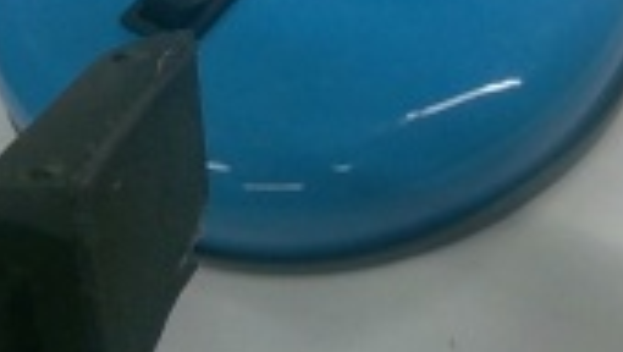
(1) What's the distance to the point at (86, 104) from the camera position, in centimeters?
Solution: Around 8.5 centimeters.
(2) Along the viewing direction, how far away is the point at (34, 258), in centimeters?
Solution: Approximately 7.4 centimeters.
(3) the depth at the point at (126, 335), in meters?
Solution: Roughly 0.080 meters.
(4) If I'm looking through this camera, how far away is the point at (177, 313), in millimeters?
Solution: The camera is 146 millimeters from the point at (177, 313).
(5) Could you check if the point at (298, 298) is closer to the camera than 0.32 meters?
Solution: yep
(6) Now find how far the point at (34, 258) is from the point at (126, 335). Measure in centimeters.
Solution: I get 1.2 centimeters.
